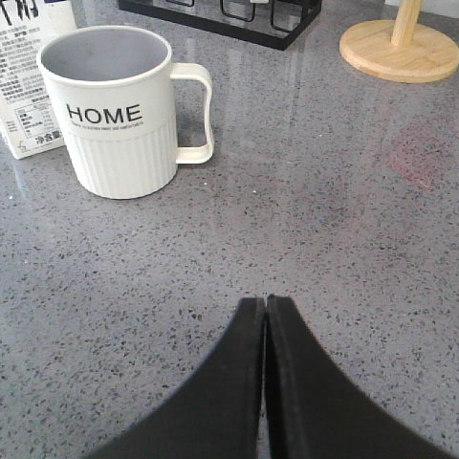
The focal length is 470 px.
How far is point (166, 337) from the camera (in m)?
0.270
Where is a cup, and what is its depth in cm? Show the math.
Pixel: (108, 74)
Opposite edges: (108, 26), (163, 185)
Span in pixels = sqrt((163 - 108)^2 + (185 - 26)^2) = 168 px
Real span ≈ 11.6 cm
Distance = focal length * real span / span in pixels = 470 * 11.6 / 168 = 32.5 cm
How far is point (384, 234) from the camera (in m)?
0.334
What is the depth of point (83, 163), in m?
0.328
